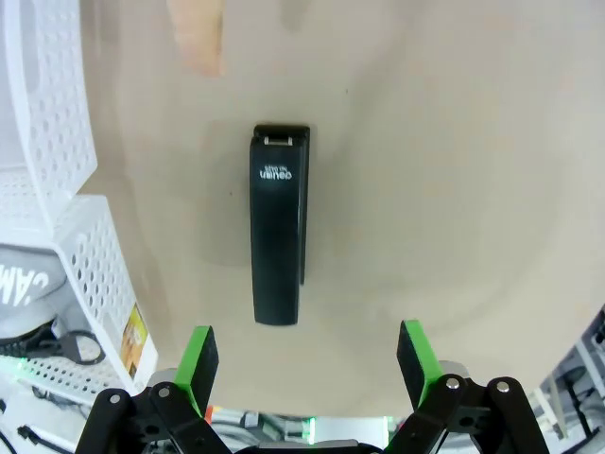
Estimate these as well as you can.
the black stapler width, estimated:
29 mm.
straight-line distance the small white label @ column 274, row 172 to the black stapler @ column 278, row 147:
13 mm.
